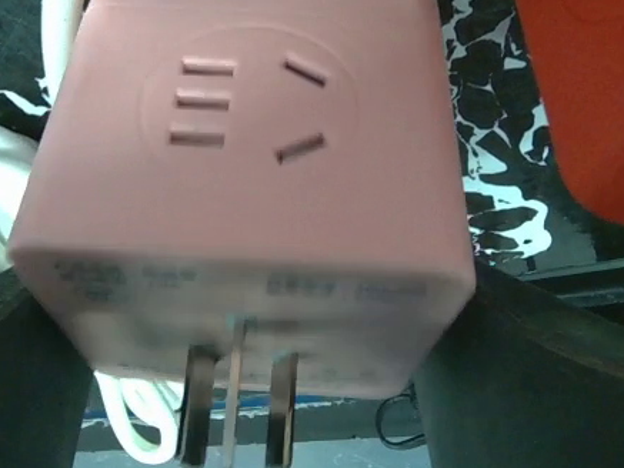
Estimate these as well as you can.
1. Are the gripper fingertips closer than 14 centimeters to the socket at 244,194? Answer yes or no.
yes
